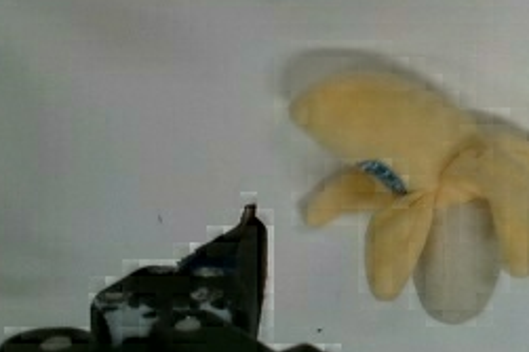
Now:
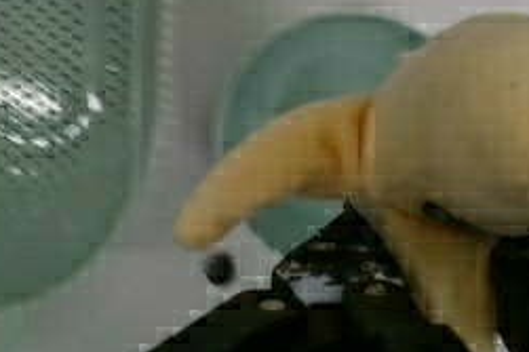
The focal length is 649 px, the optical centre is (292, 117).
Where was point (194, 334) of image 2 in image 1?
on the gripper
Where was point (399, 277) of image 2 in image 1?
on the gripper
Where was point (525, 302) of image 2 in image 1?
on the gripper
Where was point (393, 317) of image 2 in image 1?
on the gripper
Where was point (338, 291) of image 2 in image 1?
on the gripper
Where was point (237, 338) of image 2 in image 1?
on the gripper
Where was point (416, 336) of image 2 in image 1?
on the gripper
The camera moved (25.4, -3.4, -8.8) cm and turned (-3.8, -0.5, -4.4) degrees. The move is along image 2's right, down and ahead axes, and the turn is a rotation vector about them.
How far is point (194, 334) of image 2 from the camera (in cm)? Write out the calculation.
In image 1: it moves with the camera, so can't triangulate
Estimated depth ≈ 9.8 cm
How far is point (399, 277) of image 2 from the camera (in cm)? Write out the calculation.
In image 1: it moves with the camera, so can't triangulate
Estimated depth ≈ 12.3 cm
